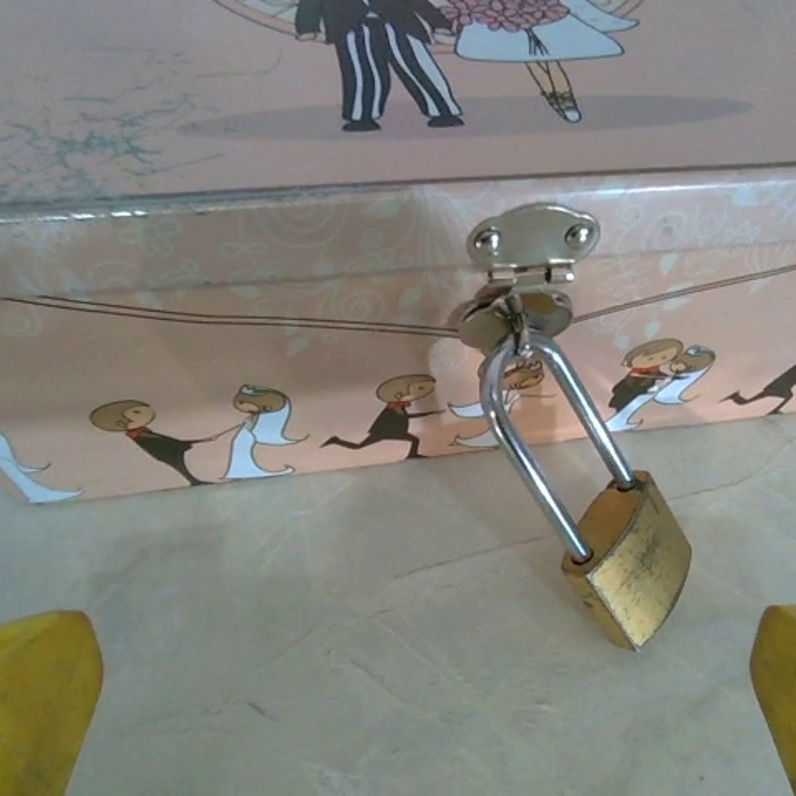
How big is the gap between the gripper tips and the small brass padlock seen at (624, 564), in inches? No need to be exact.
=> 2
